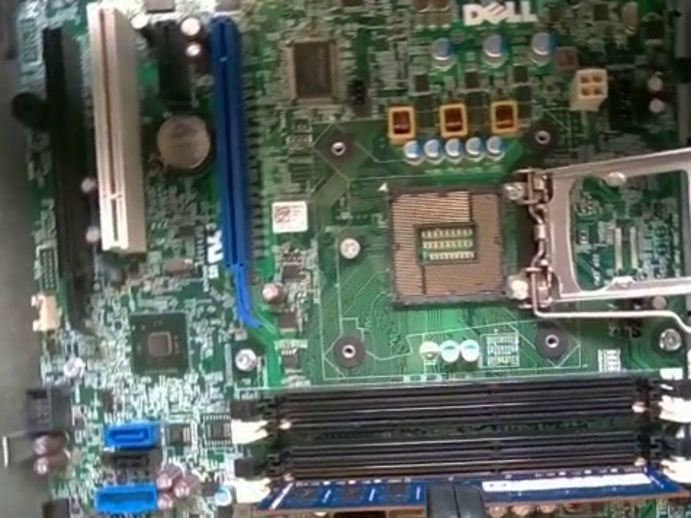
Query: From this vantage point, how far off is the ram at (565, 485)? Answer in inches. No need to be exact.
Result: 7 inches.
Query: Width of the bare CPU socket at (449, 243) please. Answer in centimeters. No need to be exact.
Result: 4 centimeters.
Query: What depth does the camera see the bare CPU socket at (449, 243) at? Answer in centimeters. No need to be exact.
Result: 21 centimeters.
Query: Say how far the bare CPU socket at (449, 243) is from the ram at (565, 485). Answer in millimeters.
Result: 93 millimeters.
